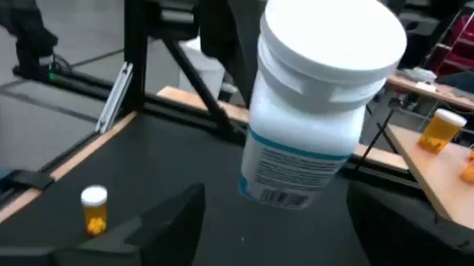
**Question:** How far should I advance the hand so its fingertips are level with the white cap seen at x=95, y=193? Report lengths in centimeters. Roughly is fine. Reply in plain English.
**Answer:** 17 centimetres from the fingertips.

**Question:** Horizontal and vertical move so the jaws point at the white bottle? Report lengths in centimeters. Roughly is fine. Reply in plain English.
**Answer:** Correction is 1 centimetre right and 6 centimetres up.

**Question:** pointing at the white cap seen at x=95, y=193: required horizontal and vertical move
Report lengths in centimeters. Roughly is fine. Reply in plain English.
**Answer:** 19 centimetres left and 10 centimetres down to line up with the white cap seen at x=95, y=193.

